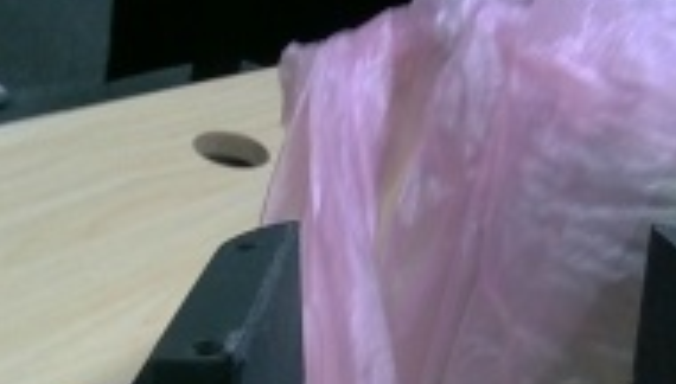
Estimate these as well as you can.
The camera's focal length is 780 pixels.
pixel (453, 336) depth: 5.2 inches
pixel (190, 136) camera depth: 20.5 inches
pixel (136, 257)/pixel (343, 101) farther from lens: pixel (136, 257)
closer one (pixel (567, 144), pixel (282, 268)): pixel (282, 268)
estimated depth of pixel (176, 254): 15.9 inches
